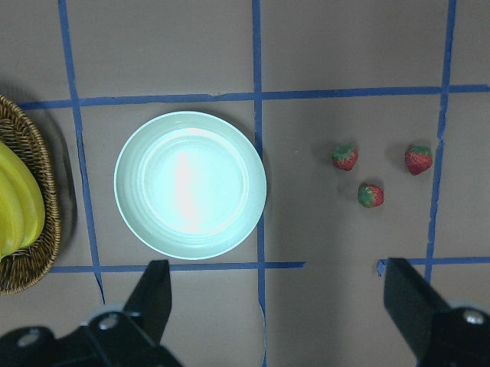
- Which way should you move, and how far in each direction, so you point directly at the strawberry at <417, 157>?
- The move is 7.4 in right and 0.4 in up.
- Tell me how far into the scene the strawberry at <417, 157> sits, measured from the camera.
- 17.6 in or so.
